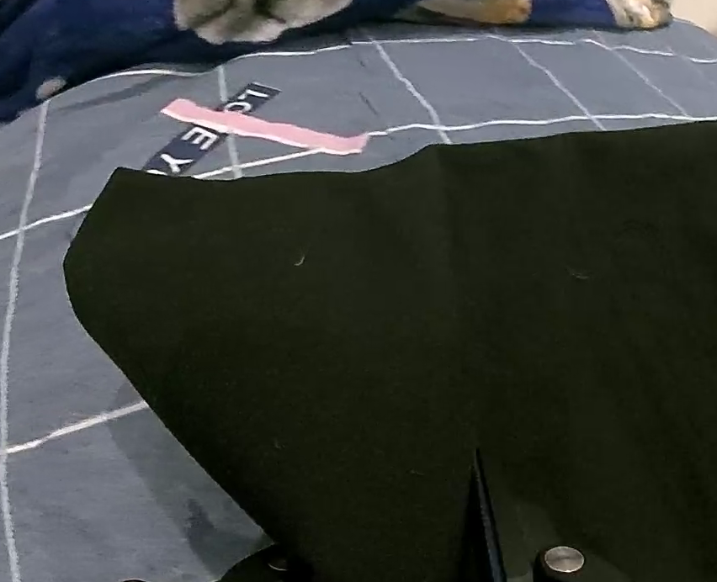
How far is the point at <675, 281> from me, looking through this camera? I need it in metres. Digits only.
0.177
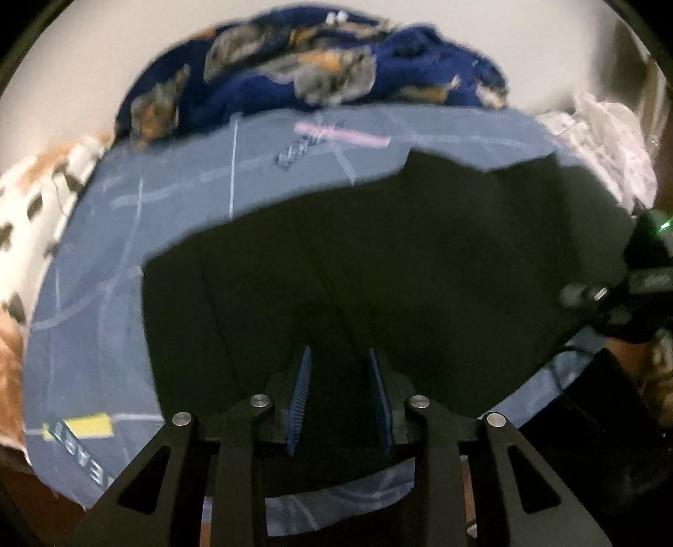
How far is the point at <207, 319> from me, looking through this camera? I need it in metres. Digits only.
0.148
